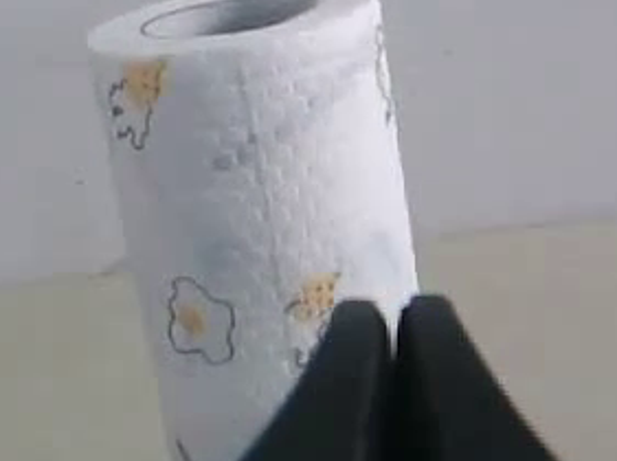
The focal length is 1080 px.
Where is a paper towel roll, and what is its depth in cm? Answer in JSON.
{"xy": [244, 99], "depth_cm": 26.9}
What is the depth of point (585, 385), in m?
0.544
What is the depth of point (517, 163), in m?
0.711
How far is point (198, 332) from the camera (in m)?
0.289
